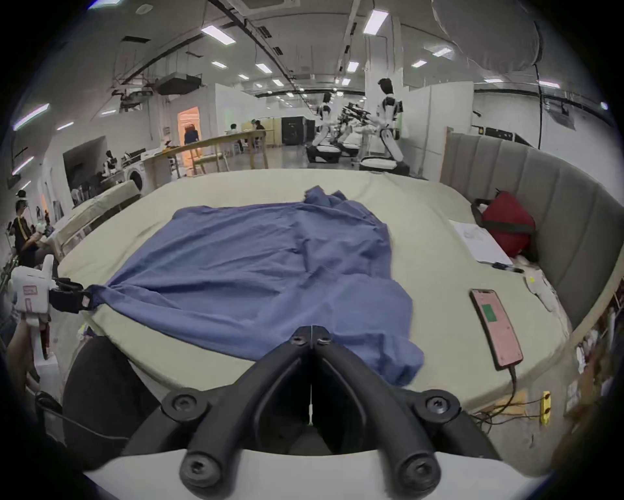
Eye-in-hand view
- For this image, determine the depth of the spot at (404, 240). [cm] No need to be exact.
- The camera is 40cm from the spot at (404, 240).
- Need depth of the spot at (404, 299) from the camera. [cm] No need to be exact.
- The spot at (404, 299) sits about 25cm away.
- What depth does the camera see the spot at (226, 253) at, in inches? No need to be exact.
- Depth: 14in.
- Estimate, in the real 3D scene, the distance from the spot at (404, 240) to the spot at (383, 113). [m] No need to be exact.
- approx 2.41m
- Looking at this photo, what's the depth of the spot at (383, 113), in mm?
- Maybe 1867mm.
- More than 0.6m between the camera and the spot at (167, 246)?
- no
